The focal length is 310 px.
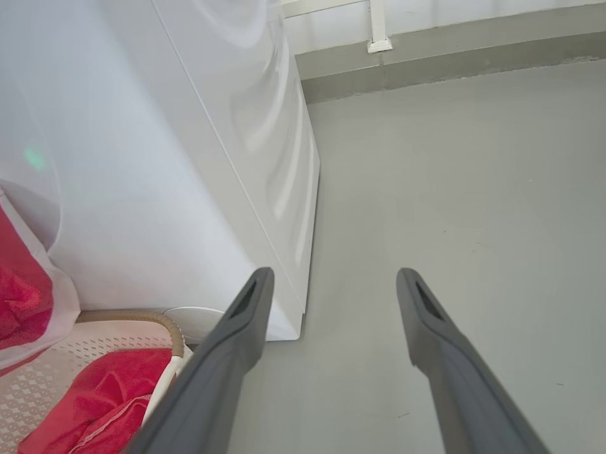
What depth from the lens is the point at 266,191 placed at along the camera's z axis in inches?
14.35

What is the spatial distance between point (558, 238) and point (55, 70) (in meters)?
0.64

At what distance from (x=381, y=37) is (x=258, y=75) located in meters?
0.80

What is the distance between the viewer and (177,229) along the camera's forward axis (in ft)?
0.91

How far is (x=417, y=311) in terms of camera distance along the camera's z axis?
8.3 cm

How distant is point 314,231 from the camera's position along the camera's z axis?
0.62m

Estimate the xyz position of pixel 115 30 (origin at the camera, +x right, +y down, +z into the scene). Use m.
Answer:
(-0.098, -0.103, 0.174)

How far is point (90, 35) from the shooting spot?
17.3 centimetres

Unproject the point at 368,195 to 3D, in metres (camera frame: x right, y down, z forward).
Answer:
(0.138, -0.067, 0.660)

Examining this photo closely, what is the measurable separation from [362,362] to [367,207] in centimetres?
32.2

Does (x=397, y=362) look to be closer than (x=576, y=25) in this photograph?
Yes

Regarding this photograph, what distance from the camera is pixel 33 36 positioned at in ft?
0.58

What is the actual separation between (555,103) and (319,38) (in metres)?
0.76

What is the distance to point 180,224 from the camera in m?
0.27

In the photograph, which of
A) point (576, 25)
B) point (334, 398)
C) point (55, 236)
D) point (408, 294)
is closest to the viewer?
point (408, 294)

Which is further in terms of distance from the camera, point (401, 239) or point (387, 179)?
point (387, 179)

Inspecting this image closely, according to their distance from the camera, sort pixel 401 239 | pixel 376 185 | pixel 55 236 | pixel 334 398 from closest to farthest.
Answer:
pixel 55 236 → pixel 334 398 → pixel 401 239 → pixel 376 185

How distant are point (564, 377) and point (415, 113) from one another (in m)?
0.71

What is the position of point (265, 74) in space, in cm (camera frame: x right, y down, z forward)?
(-4.7, -19.2, 41.3)

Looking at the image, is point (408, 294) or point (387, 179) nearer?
point (408, 294)

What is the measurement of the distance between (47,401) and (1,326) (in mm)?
212

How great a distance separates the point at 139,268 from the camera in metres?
0.33

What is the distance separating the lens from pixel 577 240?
0.46 metres
